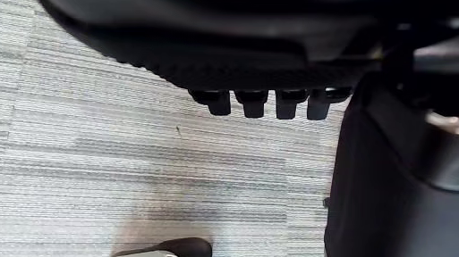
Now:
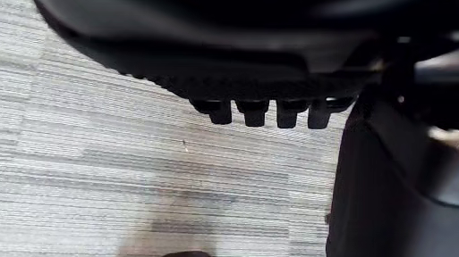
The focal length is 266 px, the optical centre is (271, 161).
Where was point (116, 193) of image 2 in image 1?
[111, 182]
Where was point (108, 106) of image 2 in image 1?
[99, 94]
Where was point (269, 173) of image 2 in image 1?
[266, 158]
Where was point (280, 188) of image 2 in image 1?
[277, 173]
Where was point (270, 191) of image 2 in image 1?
[267, 176]
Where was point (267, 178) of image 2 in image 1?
[263, 163]
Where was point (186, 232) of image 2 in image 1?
[183, 219]
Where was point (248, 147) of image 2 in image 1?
[243, 132]
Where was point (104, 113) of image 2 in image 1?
[95, 101]
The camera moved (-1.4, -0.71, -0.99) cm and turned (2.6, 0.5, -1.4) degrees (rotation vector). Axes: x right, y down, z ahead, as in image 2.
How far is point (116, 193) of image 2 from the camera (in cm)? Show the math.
Match in image 1: (111, 182)
Lens distortion: small
Corrected for the turn = (111, 182) rotated by (-2.6, -0.5, 1.4) degrees = (107, 190)
Disparity in x = 107 − 116 = -9 px, too small to triangulate
Estimated depth ≈ 52.4 cm
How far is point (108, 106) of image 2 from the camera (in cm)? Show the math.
Match in image 1: (99, 94)
Lens distortion: small
Corrected for the turn = (99, 94) rotated by (-2.6, -0.5, 1.4) degrees = (99, 102)
Disparity in x = 99 − 108 = -9 px, too small to triangulate
Estimated depth ≈ 54.9 cm
